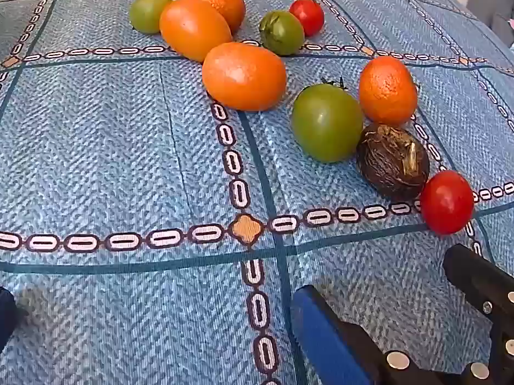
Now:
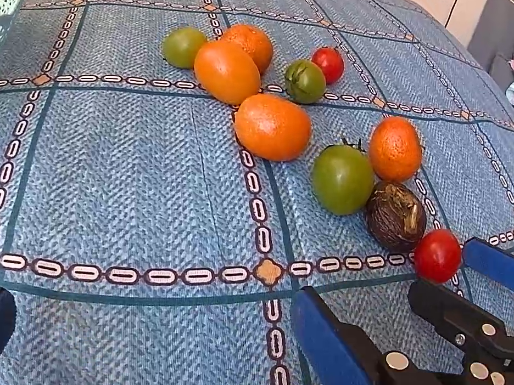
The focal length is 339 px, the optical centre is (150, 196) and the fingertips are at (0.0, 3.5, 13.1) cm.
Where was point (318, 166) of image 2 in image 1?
[297, 110]
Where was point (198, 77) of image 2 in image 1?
[166, 39]
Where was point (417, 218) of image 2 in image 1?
[418, 158]
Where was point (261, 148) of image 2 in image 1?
[233, 98]
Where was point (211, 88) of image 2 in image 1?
[179, 47]
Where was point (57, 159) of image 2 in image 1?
[20, 133]
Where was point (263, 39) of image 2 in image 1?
out of view
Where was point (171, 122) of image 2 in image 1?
[138, 85]
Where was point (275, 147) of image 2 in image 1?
[248, 95]
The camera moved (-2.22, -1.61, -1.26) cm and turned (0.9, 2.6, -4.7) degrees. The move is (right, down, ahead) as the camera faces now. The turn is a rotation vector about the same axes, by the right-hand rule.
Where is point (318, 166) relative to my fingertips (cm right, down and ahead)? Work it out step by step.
Same point in image 1: (297, 110)
Lens distortion: too large to triangulate
Depth by eye ≈ 15.3 cm
Right of the camera ≈ 8.3 cm
Down from the camera ≈ -1.5 cm
From the fingertips = (right, down, depth) − fingertips = (8.3, -1.5, 15.3) − (0.0, 3.5, 13.1) = (8.3, -5.0, 2.2) cm
If I closed now, would that point be between the fingertips? no
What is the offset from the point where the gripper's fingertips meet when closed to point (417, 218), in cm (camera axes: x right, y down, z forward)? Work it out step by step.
Same point in image 1: (418, 158)
Lens distortion: too large to triangulate
Depth by eye ≈ 13.4 cm
Right of the camera ≈ 13.7 cm
Down from the camera ≈ 1.1 cm
From the fingertips = (right, down, depth) − fingertips = (13.7, 1.1, 13.4) − (0.0, 3.5, 13.1) = (13.7, -2.4, 0.3) cm
If I closed now, would that point be between the fingertips? no
